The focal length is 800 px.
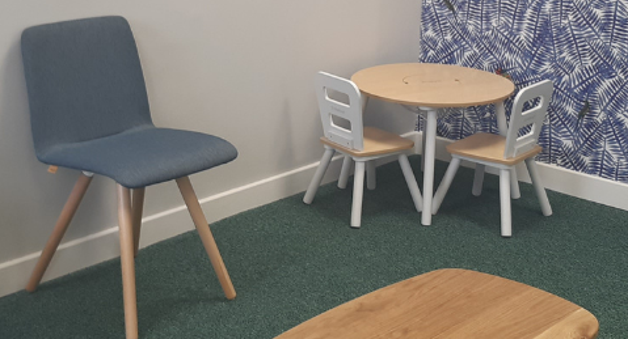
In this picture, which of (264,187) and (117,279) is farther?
(264,187)

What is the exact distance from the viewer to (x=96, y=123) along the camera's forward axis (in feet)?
8.16

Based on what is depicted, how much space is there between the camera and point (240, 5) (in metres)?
2.99

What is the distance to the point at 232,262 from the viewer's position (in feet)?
8.98

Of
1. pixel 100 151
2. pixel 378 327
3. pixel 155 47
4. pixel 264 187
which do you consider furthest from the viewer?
pixel 264 187

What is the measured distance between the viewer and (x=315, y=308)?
2.42 meters

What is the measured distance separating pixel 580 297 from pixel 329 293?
30.5 inches

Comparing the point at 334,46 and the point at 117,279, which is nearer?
the point at 117,279

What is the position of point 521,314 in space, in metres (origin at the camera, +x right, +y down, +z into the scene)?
(0.43, 0.30, 1.68)

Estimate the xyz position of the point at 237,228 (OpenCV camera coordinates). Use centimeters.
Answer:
(-29, 22, 303)

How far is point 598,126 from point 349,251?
1.19m

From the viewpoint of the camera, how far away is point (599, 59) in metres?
3.21

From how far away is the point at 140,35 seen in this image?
2711mm

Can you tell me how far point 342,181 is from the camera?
343cm

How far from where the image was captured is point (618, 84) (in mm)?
3177

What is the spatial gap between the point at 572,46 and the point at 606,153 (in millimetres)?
450

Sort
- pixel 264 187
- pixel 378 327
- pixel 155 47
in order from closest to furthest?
pixel 378 327, pixel 155 47, pixel 264 187

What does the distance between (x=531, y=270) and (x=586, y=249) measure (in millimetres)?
279

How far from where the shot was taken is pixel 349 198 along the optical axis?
3345mm

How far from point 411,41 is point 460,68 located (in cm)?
41

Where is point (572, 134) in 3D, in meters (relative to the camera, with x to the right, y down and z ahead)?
(1.06, -0.14, 3.35)

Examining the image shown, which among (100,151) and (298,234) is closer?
(100,151)

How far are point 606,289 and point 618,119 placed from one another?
0.90m
